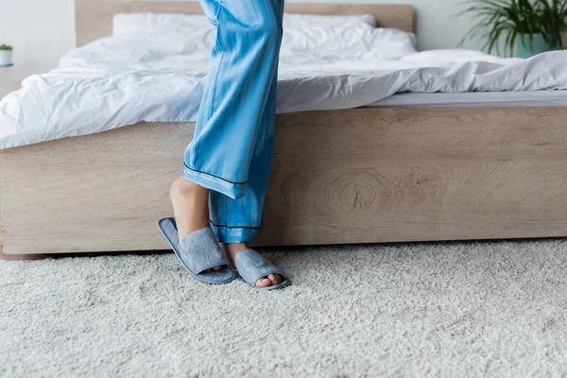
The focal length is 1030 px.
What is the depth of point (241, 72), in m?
2.424
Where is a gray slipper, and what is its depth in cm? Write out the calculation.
Location: (198, 253)
Edge pixels: (160, 220), (231, 281)
Apparent size = sqrt((231 - 160)^2 + (281 - 220)^2) = 94 px
True size: about 23.0 cm
Depth = focal length * true size / apparent size = 1030 * 23.0 / 94 = 252.0 cm
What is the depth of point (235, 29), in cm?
241.3
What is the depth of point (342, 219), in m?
2.755
